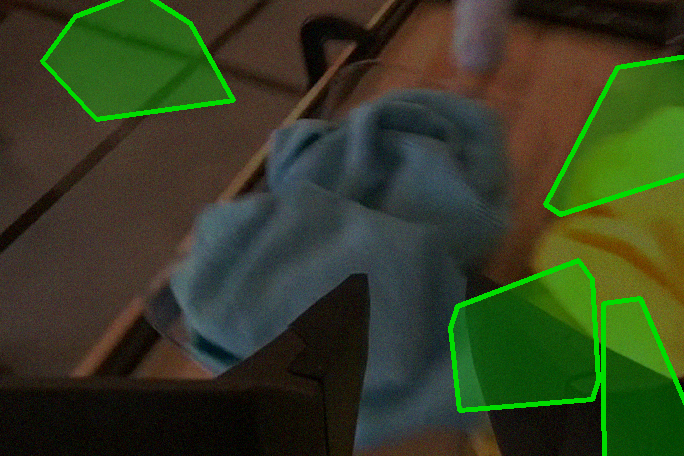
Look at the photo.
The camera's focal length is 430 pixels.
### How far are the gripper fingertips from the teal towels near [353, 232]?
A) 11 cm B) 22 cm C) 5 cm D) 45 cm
A

